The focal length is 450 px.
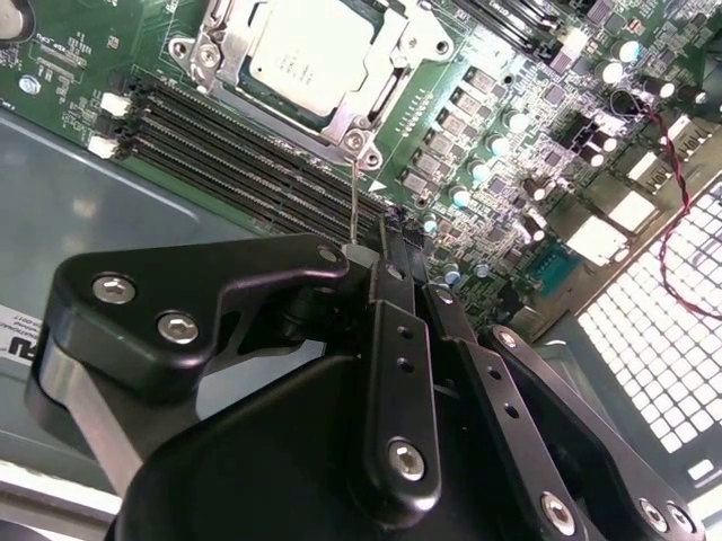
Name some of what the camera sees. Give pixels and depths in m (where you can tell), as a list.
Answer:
- cpu cover (378, 88): 0.188 m
- thin wire locking lever (354, 197)

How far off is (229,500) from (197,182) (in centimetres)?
18.2

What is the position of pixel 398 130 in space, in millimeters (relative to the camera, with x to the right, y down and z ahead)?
(18, -63, 202)

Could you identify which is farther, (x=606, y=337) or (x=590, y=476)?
(x=606, y=337)

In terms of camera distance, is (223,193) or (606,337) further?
(223,193)

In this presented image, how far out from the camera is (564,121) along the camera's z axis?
20.0 centimetres

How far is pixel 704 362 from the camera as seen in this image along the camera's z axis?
149mm

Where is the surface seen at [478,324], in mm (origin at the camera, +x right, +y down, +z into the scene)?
(69, 32, 258)

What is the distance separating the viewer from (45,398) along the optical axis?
7.4cm

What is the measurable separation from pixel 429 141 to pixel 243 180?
0.291ft

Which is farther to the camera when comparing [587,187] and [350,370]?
[587,187]

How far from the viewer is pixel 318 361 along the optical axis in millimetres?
88

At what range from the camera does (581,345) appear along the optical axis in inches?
7.89

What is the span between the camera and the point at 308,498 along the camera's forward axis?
6.1 cm

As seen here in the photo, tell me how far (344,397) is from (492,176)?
163mm

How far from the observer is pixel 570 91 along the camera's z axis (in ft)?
0.636

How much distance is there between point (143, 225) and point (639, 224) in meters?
0.216

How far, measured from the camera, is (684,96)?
0.625 feet
